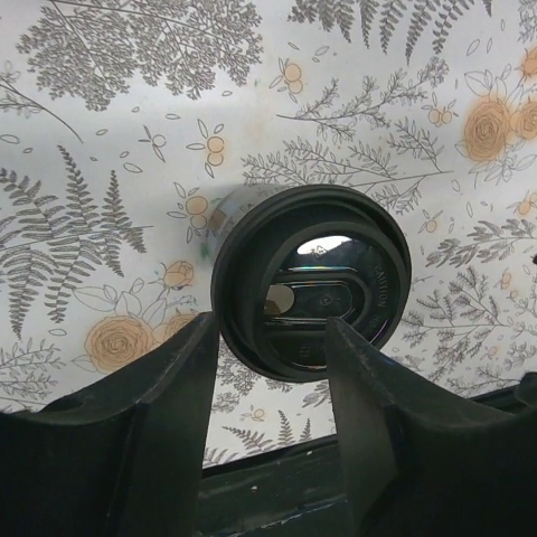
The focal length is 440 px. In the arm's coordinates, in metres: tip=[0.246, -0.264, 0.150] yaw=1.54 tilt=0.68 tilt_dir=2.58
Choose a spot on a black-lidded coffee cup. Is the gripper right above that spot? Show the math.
Black-lidded coffee cup: at (309, 254)
Spot straight below the gripper: (256, 311)
Error right in the picture: about 0.022 m
Error up in the picture: about 0.019 m
Picture right, in the arm's axes = (cos(yaw), sin(yaw)) = (cos(1.54), sin(1.54)) = (0.031, 1.000)
Picture up, in the arm's axes = (-sin(yaw), cos(yaw)) = (-1.000, 0.031)
Move = error right * picture right + error up * picture up = 0.022 * (0.031, 1.000) + 0.019 * (-1.000, 0.031) = (-0.018, 0.023) m
Goal = tip + move = (0.246, -0.264) + (-0.018, 0.023) = (0.228, -0.241) m
Distance to move = sqrt((-0.018)^2 + 0.023^2) = 0.029 m
Lined up (within 0.02 m)? 0.029 >= 0.02, so no
